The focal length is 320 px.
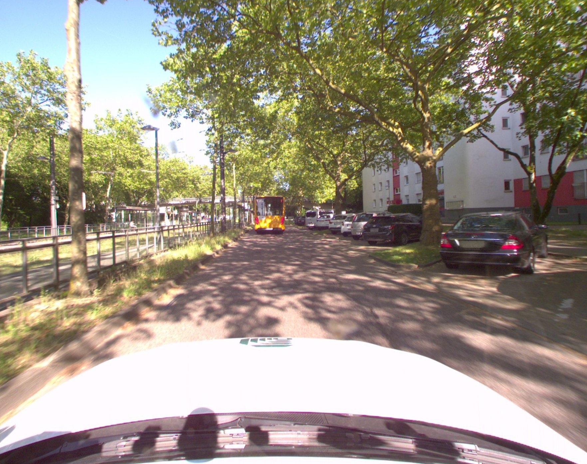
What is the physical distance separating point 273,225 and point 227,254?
13600 mm

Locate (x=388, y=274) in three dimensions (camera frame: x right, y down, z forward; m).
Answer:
(2.32, 1.03, 8.34)

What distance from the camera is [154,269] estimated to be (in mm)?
7884

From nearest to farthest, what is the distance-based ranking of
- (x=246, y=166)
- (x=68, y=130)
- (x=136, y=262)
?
(x=68, y=130)
(x=136, y=262)
(x=246, y=166)

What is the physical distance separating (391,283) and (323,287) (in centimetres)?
155

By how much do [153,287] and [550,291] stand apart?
23.9 ft

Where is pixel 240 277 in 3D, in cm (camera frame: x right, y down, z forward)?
(-133, 110, 801)

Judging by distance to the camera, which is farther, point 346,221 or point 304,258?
point 346,221

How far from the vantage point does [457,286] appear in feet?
22.5

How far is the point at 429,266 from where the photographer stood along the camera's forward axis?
362 inches

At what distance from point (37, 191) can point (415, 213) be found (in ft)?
188

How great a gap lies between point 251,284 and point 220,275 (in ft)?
4.33

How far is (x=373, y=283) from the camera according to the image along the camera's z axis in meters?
7.35

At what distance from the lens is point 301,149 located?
30169mm

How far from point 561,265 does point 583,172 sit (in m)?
22.1

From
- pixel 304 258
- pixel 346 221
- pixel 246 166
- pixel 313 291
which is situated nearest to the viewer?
pixel 313 291

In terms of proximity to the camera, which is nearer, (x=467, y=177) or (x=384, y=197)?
(x=467, y=177)

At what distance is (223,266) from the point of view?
9611mm

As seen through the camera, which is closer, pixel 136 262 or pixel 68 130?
pixel 68 130

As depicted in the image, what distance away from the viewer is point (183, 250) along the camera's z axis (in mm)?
11138

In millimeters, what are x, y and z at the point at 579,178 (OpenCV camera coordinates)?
(20321, -3864, 25131)

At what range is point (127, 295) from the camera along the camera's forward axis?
5372 mm

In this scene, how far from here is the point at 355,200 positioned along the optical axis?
7990cm
